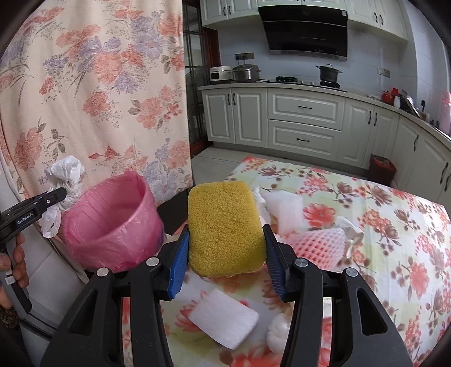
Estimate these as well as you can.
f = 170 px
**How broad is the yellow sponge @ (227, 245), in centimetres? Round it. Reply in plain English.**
The width of the yellow sponge @ (227, 245) is 5 centimetres.

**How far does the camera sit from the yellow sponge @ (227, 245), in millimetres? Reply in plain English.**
The estimated depth of the yellow sponge @ (227, 245) from the camera is 102 millimetres.

